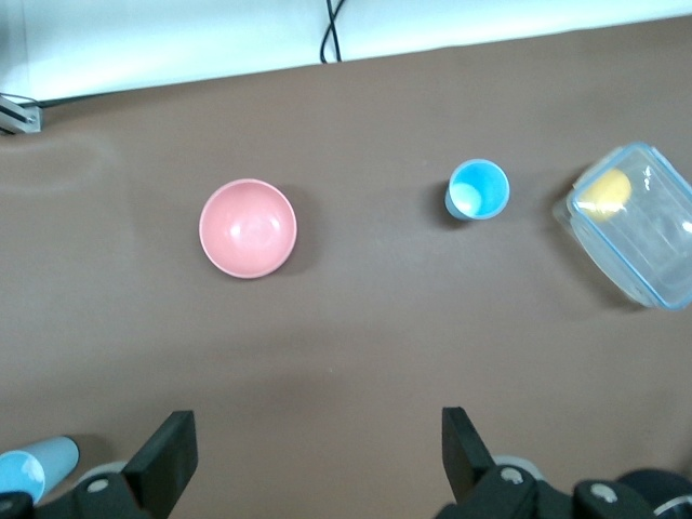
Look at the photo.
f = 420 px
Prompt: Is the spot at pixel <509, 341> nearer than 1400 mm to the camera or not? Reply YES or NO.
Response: YES

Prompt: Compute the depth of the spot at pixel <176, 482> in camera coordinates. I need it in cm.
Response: 13.1 cm

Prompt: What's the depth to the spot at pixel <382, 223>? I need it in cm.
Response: 62.0 cm

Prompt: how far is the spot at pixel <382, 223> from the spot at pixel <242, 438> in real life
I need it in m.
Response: 0.377 m

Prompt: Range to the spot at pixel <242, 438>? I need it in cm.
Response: 61.1 cm

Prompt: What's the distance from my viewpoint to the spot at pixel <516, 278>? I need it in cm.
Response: 61.0 cm

